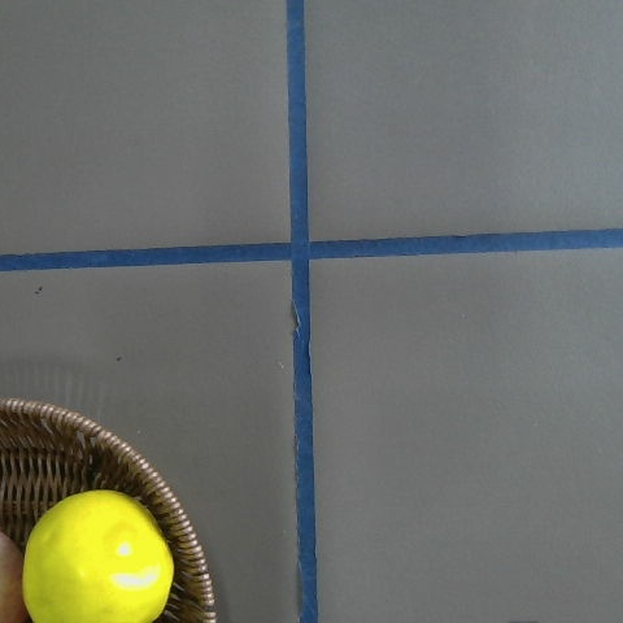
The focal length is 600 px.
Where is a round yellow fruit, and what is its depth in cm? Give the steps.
Location: (97, 557)
Edges: (25, 556), (170, 556)
Span in pixels = 170 - 25 = 145 px
Actual span ~ 7.0 cm
Depth = focal length * actual span / span in pixels = 600 * 7.0 / 145 = 29.0 cm
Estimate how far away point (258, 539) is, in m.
0.347
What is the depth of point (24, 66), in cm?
37.3
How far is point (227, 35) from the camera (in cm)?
35.7
